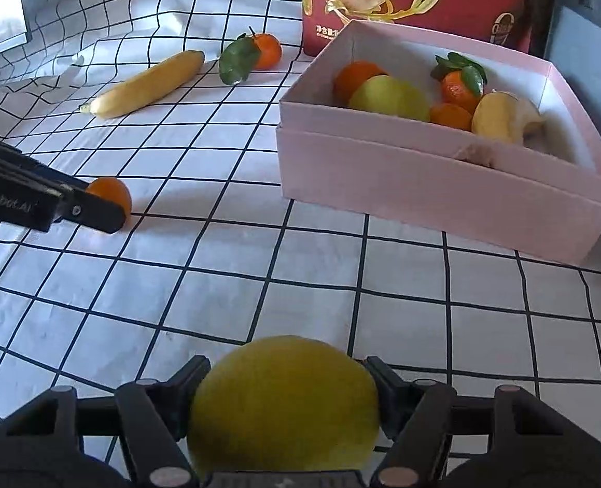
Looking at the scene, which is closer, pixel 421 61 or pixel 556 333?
pixel 556 333

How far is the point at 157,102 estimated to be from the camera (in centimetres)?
35.6

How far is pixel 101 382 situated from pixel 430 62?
35.7cm

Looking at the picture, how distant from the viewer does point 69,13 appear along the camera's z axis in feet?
1.406

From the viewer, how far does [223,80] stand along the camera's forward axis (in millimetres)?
367

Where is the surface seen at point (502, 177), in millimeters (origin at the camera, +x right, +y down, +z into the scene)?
(105, -36, 180)

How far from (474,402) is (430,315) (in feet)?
0.340

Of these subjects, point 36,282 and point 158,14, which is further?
point 158,14

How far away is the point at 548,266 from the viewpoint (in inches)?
7.84

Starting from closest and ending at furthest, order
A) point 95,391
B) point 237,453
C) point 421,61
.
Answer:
point 237,453 → point 95,391 → point 421,61

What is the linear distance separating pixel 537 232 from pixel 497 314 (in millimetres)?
57

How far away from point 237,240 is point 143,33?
0.375 metres

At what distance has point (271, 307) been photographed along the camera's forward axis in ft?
0.618

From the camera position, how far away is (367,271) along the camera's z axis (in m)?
0.202

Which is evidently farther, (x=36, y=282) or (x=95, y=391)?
(x=36, y=282)

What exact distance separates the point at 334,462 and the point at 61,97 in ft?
1.716

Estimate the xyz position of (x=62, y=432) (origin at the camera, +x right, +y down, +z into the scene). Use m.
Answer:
(-0.047, 0.036, 0.059)

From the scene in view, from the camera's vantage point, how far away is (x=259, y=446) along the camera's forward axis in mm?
88

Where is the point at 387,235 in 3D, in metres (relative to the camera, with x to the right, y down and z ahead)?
(0.050, -0.005, 0.219)

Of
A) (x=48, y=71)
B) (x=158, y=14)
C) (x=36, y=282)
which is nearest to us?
(x=36, y=282)

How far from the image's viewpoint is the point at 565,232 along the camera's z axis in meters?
0.184

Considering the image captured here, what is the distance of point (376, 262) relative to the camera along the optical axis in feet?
0.675

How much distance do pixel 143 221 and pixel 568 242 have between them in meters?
0.263
